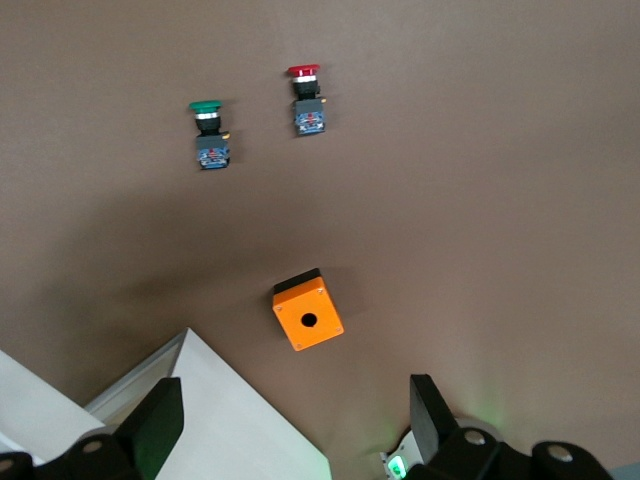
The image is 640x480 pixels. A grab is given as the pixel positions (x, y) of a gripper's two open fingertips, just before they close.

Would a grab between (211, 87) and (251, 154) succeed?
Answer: No

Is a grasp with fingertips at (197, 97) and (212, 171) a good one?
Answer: Yes

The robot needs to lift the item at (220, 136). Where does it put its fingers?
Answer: [[190, 136], [237, 132]]

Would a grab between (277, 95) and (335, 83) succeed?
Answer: Yes

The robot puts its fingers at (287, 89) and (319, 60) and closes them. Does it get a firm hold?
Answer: Yes

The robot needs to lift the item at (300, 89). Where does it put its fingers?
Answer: [[284, 102], [331, 97]]

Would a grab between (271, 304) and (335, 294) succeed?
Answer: Yes

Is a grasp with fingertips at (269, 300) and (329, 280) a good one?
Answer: Yes

